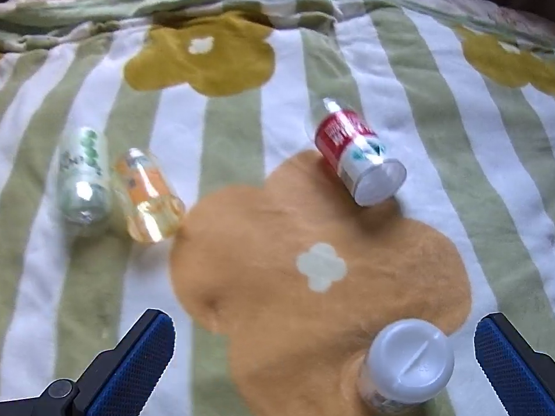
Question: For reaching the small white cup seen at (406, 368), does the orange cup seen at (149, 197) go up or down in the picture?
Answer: Down.

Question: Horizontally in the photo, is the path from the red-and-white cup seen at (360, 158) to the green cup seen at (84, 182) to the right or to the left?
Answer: Left.

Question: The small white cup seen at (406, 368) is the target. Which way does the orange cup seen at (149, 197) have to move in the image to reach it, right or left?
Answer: Right.

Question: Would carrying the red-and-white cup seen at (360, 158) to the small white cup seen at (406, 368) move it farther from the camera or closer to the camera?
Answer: Closer.

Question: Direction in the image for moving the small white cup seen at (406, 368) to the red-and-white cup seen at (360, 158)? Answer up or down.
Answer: Up.

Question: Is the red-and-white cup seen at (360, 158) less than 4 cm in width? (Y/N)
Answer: N.

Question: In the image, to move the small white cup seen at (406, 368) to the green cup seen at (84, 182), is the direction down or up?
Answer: Up.

